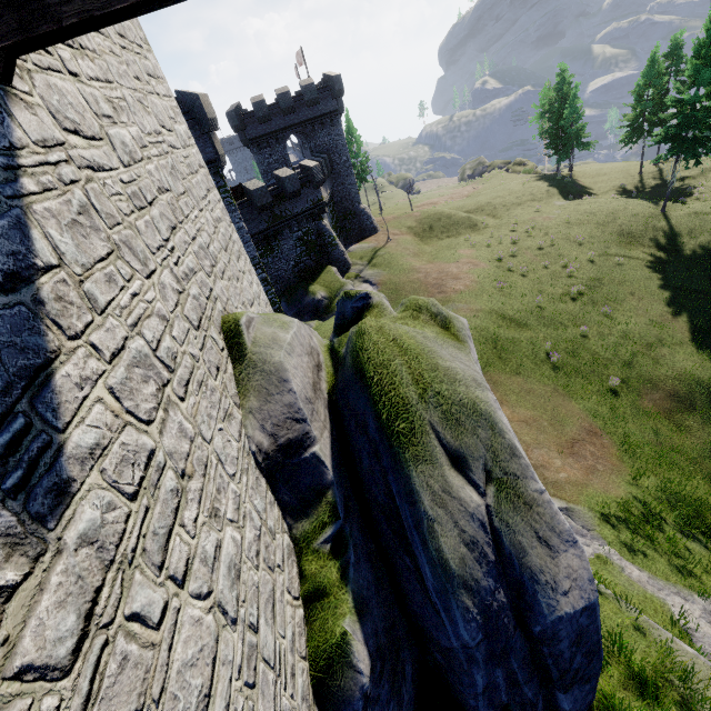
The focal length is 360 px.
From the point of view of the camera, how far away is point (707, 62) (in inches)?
1064

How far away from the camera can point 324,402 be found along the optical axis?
22.3 feet

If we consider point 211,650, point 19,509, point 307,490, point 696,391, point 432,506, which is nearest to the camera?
point 19,509

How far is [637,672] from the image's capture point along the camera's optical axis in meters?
7.07

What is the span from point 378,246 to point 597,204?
23.6m

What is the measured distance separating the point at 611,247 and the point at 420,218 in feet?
64.7

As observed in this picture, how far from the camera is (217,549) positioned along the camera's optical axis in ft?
10.9

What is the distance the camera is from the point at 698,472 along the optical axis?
55.5ft

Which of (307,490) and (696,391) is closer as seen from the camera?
(307,490)

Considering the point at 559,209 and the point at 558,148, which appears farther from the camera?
the point at 558,148

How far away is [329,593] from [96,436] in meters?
4.05

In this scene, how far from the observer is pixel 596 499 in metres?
14.1

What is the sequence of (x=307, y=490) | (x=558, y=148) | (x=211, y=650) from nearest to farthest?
(x=211, y=650), (x=307, y=490), (x=558, y=148)

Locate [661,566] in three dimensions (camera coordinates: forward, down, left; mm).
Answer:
(11758, 6963, -10123)

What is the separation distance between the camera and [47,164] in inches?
112

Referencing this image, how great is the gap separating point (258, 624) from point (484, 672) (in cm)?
349

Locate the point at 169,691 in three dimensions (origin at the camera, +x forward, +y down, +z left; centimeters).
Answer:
(225, 213, 118)

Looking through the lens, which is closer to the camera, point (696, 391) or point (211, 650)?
point (211, 650)

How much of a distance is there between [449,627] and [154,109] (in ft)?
30.7

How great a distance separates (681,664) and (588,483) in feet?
28.8

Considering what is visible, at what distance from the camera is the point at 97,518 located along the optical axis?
7.11ft

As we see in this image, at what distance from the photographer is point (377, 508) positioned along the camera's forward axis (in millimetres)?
5906

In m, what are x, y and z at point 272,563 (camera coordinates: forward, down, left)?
(4.45, 2.60, 1.03)
